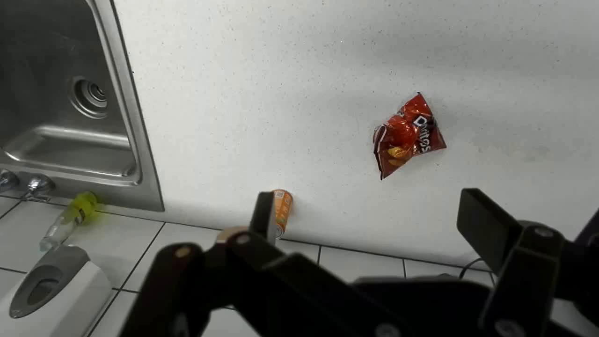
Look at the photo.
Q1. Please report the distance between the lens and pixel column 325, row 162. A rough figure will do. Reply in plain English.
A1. Along the camera's viewing axis, pixel column 325, row 162 is 69 centimeters out.

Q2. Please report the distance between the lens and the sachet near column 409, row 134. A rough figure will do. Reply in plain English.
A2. Along the camera's viewing axis, the sachet near column 409, row 134 is 58 centimeters out.

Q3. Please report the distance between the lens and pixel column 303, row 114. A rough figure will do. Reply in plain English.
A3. Along the camera's viewing axis, pixel column 303, row 114 is 64 centimeters out.

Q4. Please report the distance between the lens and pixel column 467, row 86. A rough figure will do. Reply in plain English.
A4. Along the camera's viewing axis, pixel column 467, row 86 is 56 centimeters out.

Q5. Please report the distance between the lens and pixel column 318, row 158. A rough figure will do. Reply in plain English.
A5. Along the camera's viewing axis, pixel column 318, row 158 is 69 centimeters out.

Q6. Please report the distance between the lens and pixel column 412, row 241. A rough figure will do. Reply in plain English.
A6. Along the camera's viewing axis, pixel column 412, row 241 is 77 centimeters out.

